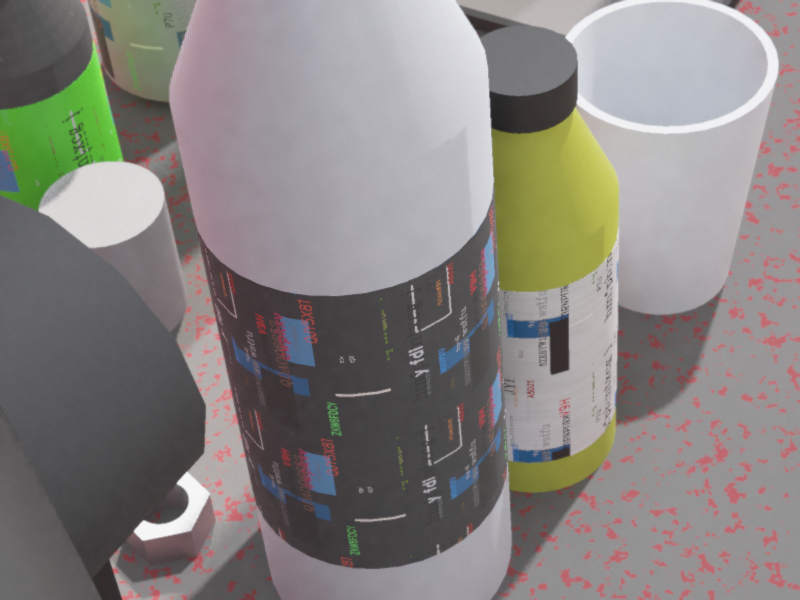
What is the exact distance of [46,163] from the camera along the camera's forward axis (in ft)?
2.06

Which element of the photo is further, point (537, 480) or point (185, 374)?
point (537, 480)

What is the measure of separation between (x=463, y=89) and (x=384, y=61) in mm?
25

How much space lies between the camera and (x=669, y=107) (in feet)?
2.04

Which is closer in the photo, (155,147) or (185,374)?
(185,374)

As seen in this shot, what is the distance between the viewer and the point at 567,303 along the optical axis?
513mm

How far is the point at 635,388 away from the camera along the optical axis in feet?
1.97

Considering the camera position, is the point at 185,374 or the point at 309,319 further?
the point at 309,319

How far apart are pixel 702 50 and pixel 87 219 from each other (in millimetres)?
213

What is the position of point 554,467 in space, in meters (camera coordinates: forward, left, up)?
(0.564, -0.048, -0.052)

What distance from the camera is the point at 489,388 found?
0.48m

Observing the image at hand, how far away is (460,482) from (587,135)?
10.2 centimetres

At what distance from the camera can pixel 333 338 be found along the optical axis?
439mm

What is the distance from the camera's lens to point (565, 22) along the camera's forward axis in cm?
72.3

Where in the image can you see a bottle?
(552,262)

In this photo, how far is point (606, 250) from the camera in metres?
0.51

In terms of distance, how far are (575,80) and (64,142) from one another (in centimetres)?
21.9

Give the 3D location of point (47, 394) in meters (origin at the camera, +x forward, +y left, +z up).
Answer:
(0.316, 0.062, -0.017)
